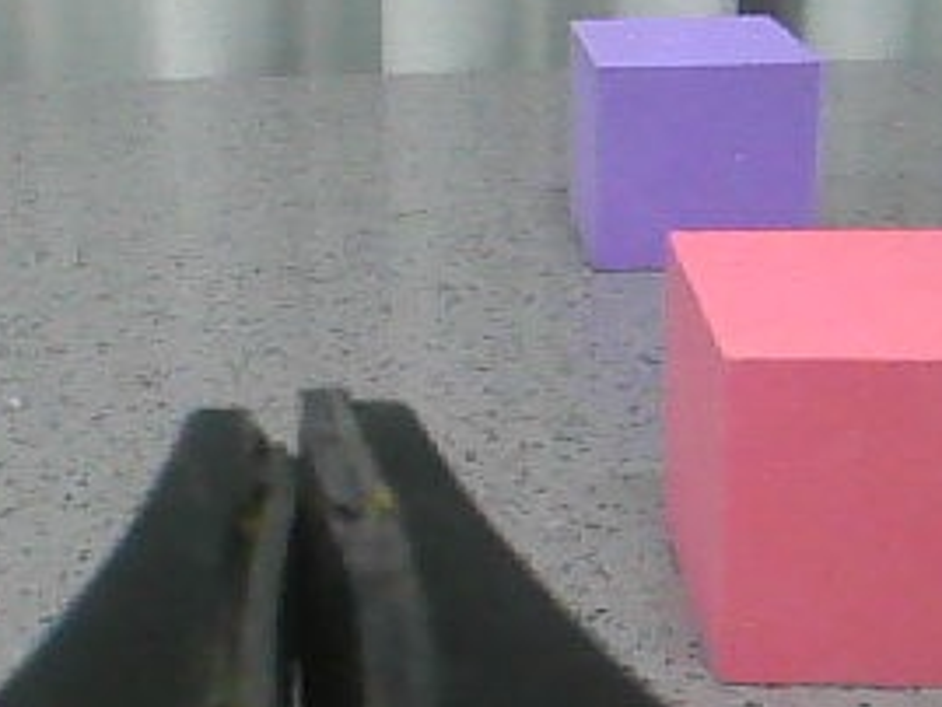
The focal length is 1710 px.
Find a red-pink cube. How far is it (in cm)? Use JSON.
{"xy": [884, 400], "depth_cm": 27.7}
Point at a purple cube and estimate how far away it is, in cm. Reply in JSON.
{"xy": [695, 110], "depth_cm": 47.2}
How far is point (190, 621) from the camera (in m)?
0.088
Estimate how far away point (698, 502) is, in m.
0.309
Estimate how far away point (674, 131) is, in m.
0.473
